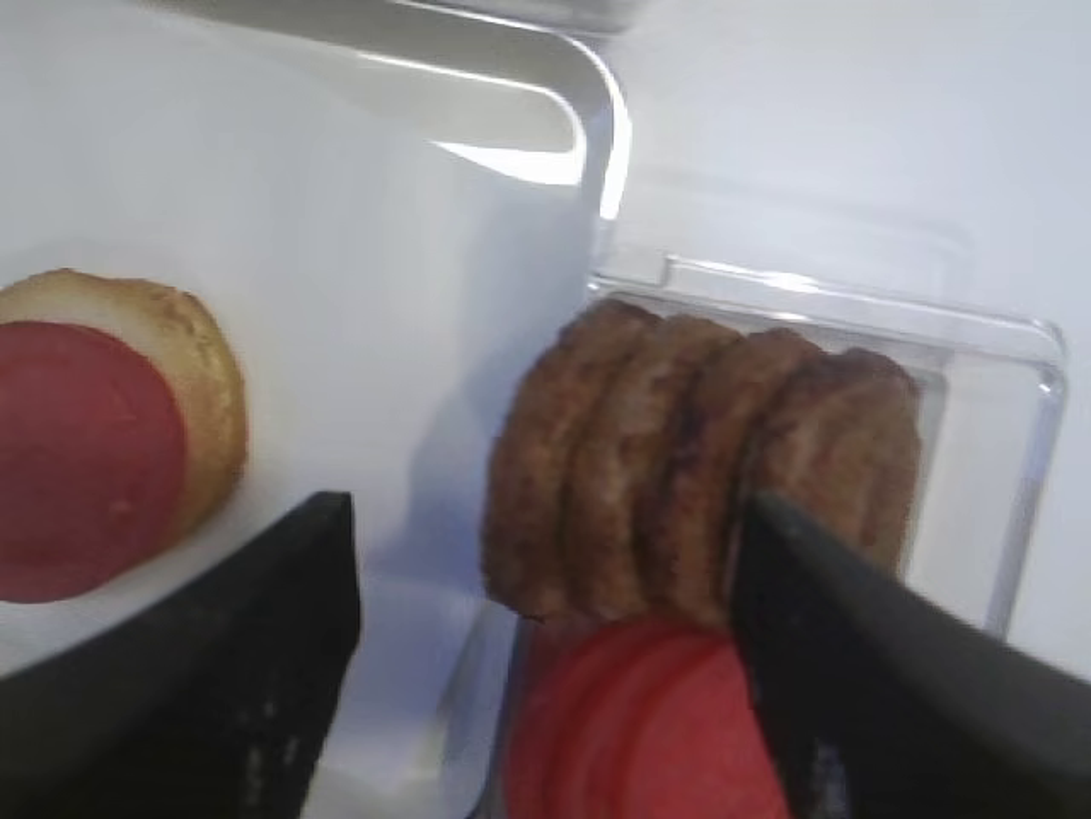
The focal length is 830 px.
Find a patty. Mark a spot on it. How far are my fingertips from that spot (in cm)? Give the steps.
Where the fingertips would meet: at (547, 554), depth ≈ 12.2 cm
Patty: at (566, 383), depth ≈ 19.7 cm
Forward = object depth - fingertip depth = 19.7 - 12.2 = 7.5 cm
Right of the fingertips ≈ 0.4 cm
Down from the fingertips ≈ -2.5 cm
Total distance = √(forward² + right² + down²) = √(7.5² + 0.4² + (-2.5)²) = 7.9 cm
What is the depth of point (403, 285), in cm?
27.1
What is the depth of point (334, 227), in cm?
26.9
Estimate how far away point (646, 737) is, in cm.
23.1
